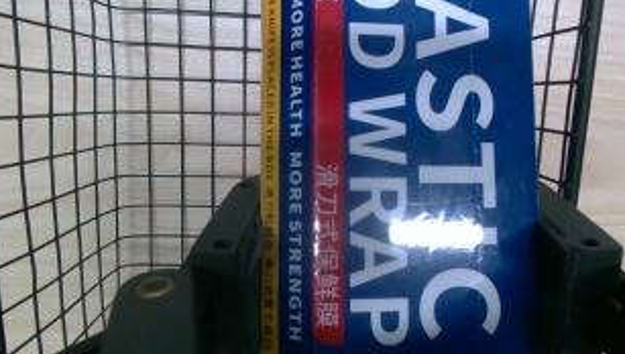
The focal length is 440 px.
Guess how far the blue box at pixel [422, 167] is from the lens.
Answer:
Roughly 2.9 in.
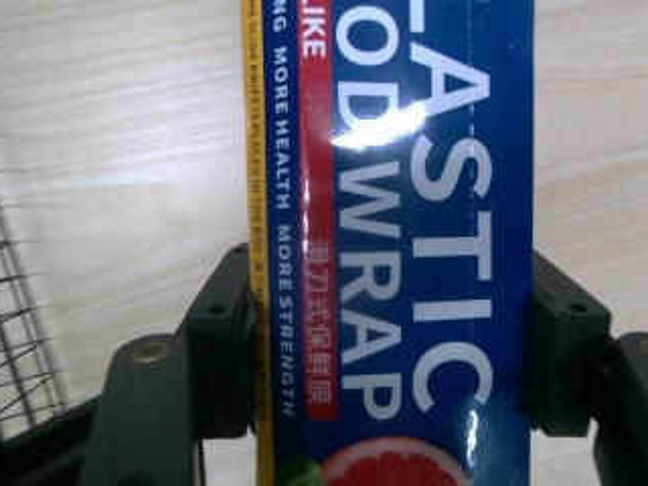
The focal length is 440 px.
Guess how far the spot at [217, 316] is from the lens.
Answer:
Roughly 2.7 in.
